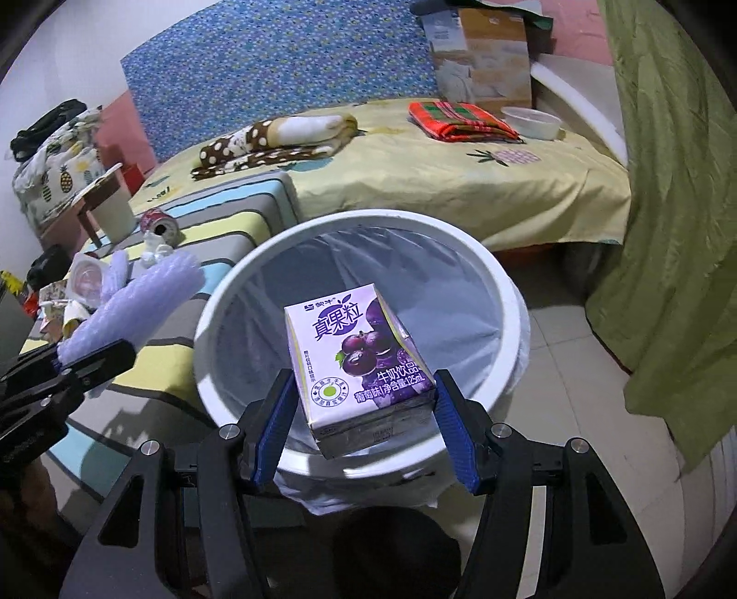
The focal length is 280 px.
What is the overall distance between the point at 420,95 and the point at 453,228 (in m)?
1.336

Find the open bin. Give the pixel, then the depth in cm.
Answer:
(511, 300), 17.5 cm

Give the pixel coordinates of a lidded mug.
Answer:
(111, 208)

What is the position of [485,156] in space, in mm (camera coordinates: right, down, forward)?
(292, -349, 550)

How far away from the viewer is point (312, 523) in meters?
0.331

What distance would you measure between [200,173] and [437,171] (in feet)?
2.353

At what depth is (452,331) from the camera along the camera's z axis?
23.6 cm

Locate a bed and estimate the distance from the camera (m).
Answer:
(461, 184), 0.499 m

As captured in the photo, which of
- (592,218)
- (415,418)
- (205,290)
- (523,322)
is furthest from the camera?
(592,218)

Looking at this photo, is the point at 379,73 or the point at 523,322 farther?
the point at 379,73

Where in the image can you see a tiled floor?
[599, 415]

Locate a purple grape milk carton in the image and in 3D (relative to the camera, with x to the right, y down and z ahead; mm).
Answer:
(359, 350), at (0, 19, 118)

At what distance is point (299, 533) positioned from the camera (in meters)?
0.297

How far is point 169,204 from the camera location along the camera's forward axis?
1.493 feet

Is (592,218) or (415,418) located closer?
(415,418)

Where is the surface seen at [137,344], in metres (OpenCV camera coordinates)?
(-0.127, 0.022, 0.125)

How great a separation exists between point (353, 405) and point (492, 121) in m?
0.877

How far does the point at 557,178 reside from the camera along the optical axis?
1.557ft

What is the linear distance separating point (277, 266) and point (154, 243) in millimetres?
173

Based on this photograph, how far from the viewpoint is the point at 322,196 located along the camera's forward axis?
0.536m

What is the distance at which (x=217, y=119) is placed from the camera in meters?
1.135

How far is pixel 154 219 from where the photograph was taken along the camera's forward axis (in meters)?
0.289
